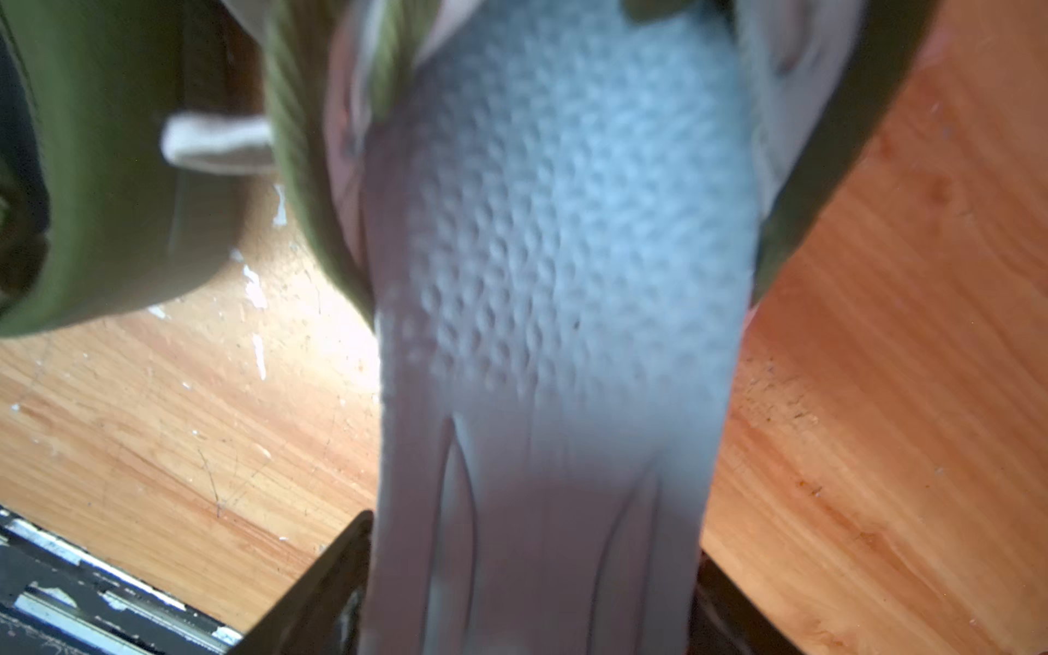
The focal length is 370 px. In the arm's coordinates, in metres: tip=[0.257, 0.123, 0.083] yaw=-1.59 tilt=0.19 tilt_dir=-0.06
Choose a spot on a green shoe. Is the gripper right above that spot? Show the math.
Green shoe: pixel (118, 230)
Where the gripper would land: (514, 393)
Gap right in the image ≈ -0.108 m
Gap up in the image ≈ 0.069 m
Image right, in the arm's axes = (cos(yaw), sin(yaw)) = (cos(-1.59), sin(-1.59)) = (-0.019, -1.000)
Image up, in the arm's axes = (-sin(yaw), cos(yaw)) = (1.000, -0.019)
Move = gap right * image right + gap up * image up = -0.108 * (-0.019, -1.000) + 0.069 * (1.000, -0.019) = (0.071, 0.107) m
New position = tip + move = (0.257, 0.123) + (0.071, 0.107) = (0.328, 0.230) m
Length of the move = sqrt(0.071^2 + 0.107^2) = 0.128 m
Lined up (within 0.02 m)? 0.128 >= 0.02, so no
